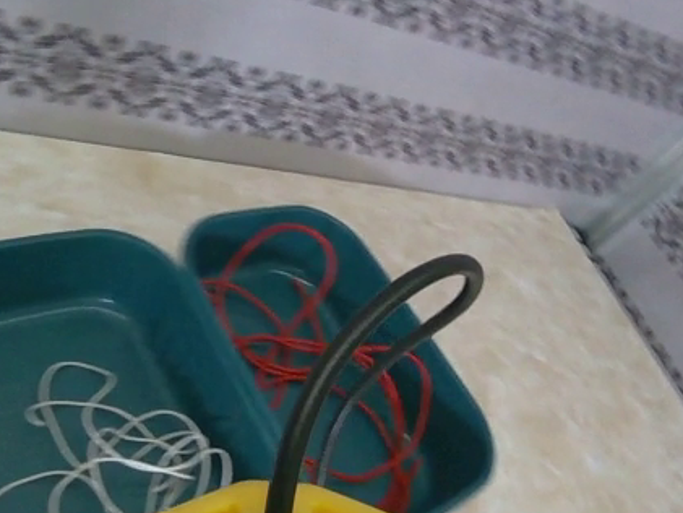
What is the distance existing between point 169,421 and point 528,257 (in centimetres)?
48.8

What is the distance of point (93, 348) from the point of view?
15.96 inches

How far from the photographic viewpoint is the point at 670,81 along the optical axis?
2.374 feet

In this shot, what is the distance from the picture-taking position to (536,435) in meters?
0.56

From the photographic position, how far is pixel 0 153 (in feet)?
1.56

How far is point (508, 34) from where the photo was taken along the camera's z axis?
599mm

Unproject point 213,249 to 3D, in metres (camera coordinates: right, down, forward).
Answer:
(-0.095, -0.005, 0.465)

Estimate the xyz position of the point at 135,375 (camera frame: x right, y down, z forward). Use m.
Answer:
(-0.136, 0.079, 0.408)

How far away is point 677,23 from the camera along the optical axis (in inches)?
25.82

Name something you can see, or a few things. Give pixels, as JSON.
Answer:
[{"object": "black cable", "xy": [360, 336]}]

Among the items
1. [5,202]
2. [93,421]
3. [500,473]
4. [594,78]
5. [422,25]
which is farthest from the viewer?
[594,78]

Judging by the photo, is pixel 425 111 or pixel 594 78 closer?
pixel 425 111

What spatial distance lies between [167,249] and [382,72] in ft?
0.82

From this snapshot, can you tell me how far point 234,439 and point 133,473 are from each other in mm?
64

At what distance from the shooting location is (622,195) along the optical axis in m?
0.86

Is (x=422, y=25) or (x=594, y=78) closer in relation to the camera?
(x=422, y=25)

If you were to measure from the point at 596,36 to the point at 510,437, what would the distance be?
38.1 cm

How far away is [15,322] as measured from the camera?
15.32 inches
